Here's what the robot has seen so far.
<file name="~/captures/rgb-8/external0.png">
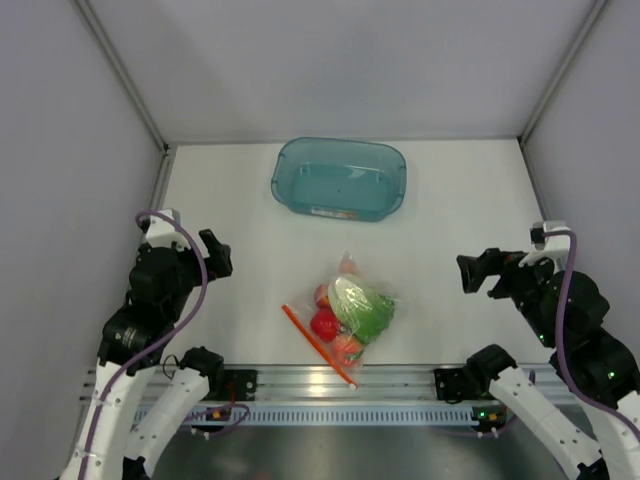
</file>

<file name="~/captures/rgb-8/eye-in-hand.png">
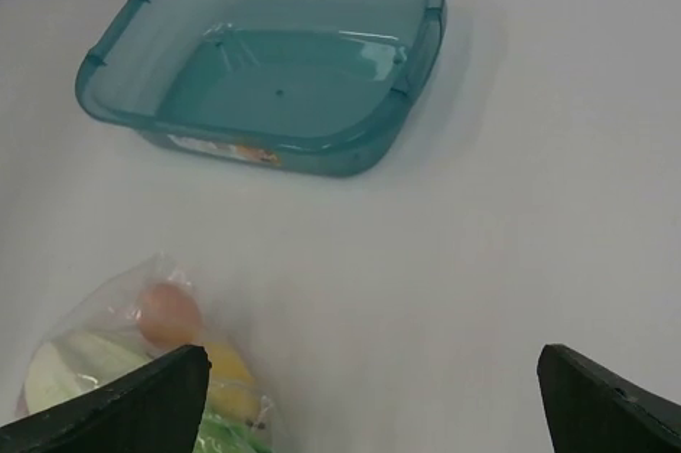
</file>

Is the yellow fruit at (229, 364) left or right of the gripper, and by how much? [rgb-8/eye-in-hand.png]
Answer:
111 mm left
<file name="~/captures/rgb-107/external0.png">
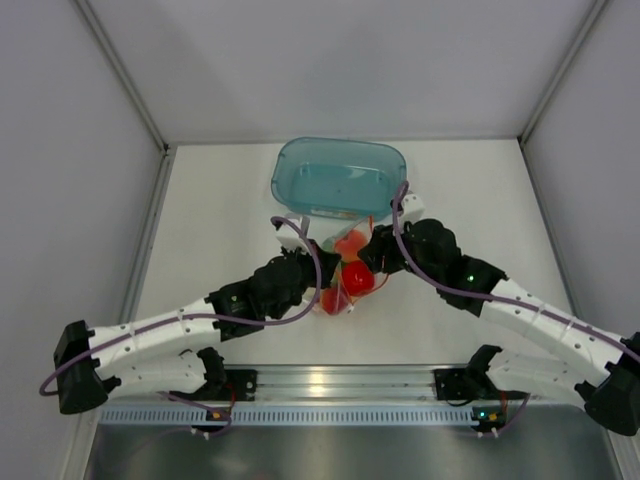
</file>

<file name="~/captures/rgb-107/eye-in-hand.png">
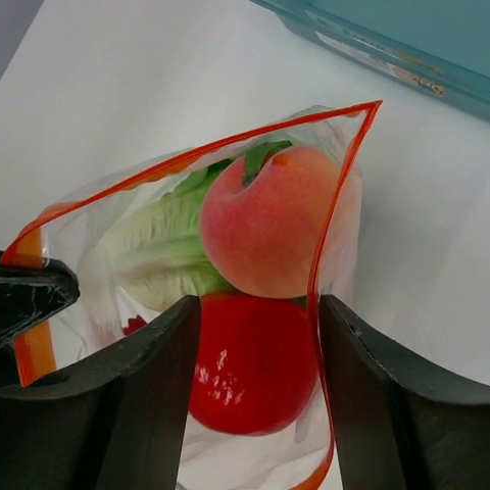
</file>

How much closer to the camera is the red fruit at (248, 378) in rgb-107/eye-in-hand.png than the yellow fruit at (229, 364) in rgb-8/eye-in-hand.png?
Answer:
242 mm
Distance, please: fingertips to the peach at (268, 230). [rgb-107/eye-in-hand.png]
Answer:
37 mm
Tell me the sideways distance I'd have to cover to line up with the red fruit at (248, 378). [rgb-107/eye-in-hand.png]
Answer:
5 mm left
